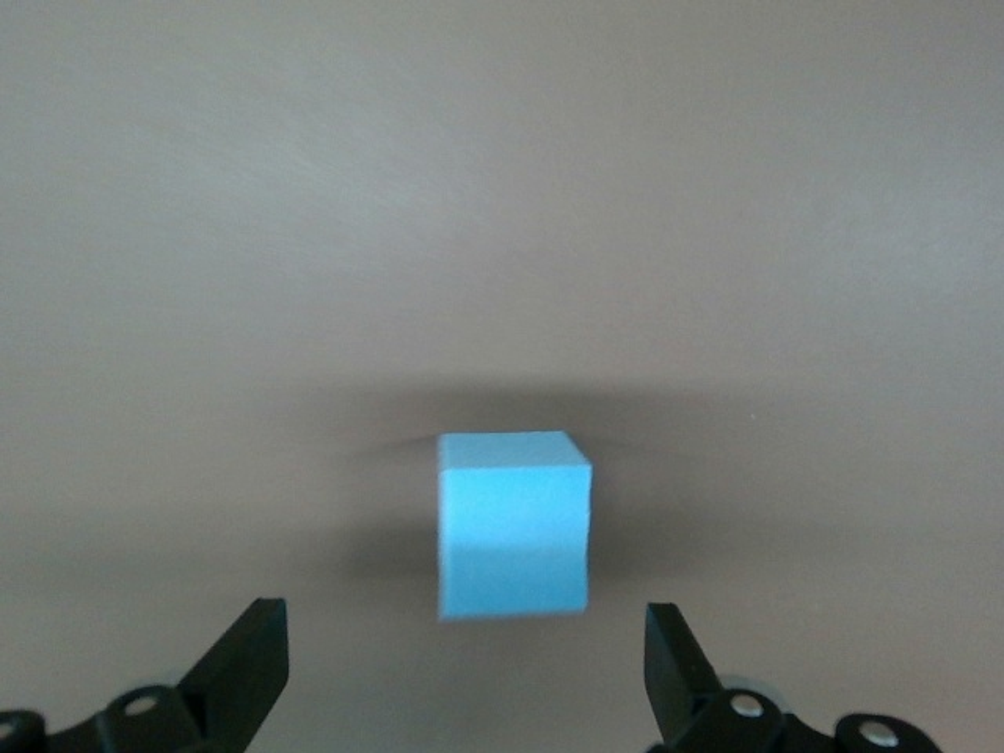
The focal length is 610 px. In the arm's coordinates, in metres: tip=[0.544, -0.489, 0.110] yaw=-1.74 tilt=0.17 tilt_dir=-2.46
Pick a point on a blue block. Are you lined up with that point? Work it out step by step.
Blue block: pixel (513, 490)
Where the gripper would land: (462, 556)
Error right in the picture ~ 0.018 m
Error up in the picture ~ 0.021 m
Picture right, in the arm's axes = (cos(yaw), sin(yaw)) = (cos(-1.74), sin(-1.74)) = (-0.168, -0.986)
Picture up, in the arm's axes = (-sin(yaw), cos(yaw)) = (0.986, -0.168)
Move = error right * picture right + error up * picture up = 0.018 * (-0.168, -0.986) + 0.021 * (0.986, -0.168) = (0.018, -0.021) m
Goal = tip + move = (0.544, -0.489) + (0.018, -0.021) = (0.562, -0.510) m
Length of the move = sqrt(0.018**2 + (-0.021)**2) = 0.028 m
Lined up (within 0.02 m)? 0.028 >= 0.02, so no
